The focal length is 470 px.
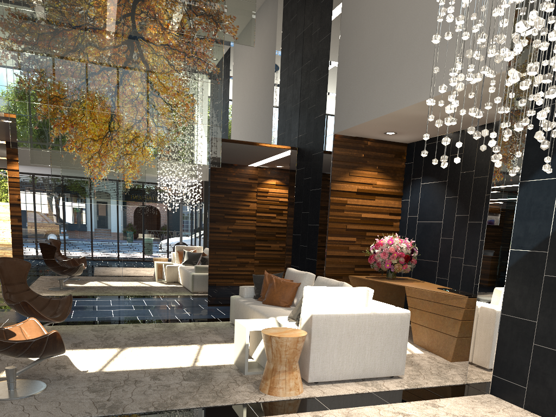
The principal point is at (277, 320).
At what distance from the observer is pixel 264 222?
11.3 metres

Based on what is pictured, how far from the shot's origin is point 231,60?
295 inches

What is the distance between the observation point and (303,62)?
309 inches

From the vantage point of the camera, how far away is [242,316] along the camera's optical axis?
6.12m

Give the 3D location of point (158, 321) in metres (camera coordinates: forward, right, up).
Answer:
(6.70, -1.71, -0.01)

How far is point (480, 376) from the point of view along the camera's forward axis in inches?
171

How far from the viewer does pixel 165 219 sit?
762 centimetres

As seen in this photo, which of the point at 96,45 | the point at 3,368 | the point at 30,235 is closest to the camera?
the point at 3,368

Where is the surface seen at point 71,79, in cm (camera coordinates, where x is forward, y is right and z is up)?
(600, -265, 310)

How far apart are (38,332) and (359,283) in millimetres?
4632

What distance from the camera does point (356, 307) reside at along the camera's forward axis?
14.5ft

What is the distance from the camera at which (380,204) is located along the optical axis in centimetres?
740

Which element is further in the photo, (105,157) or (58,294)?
(58,294)

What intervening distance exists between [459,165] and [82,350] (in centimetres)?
530

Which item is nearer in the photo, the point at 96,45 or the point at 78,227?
the point at 96,45

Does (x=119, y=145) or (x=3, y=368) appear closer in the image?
(x=3, y=368)

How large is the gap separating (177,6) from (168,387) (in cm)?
531

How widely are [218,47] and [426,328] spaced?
15.7ft

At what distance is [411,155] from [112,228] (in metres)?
4.81

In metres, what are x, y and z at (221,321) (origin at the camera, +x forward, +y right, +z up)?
(6.96, -0.84, 0.00)

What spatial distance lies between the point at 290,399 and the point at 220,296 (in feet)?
19.2

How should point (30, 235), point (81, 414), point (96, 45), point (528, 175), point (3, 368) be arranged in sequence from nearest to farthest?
point (81, 414) < point (528, 175) < point (3, 368) < point (96, 45) < point (30, 235)

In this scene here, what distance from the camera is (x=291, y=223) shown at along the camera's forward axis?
851 centimetres
